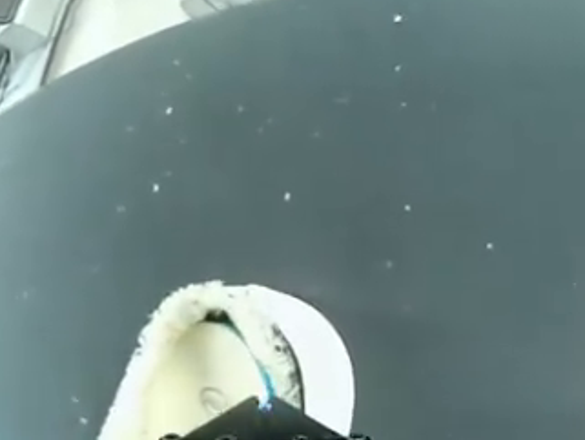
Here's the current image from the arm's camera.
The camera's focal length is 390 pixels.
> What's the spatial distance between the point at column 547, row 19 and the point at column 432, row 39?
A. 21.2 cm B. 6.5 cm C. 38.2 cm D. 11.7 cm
B. 6.5 cm
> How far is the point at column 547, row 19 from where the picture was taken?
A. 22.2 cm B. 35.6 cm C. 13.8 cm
C. 13.8 cm
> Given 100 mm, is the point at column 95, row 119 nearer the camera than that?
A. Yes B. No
B. No
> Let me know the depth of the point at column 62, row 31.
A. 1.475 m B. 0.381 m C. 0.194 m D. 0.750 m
A. 1.475 m
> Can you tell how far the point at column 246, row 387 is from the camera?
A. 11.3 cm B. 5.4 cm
A. 11.3 cm
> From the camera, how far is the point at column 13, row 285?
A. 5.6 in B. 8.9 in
B. 8.9 in
